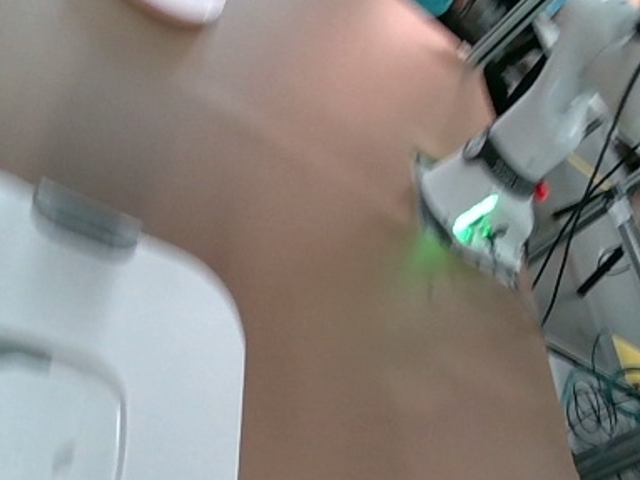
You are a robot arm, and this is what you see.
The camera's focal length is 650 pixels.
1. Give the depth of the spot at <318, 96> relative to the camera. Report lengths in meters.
1.058 m
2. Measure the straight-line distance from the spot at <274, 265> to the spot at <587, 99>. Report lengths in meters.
0.542 m
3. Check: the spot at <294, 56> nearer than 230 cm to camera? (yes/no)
yes
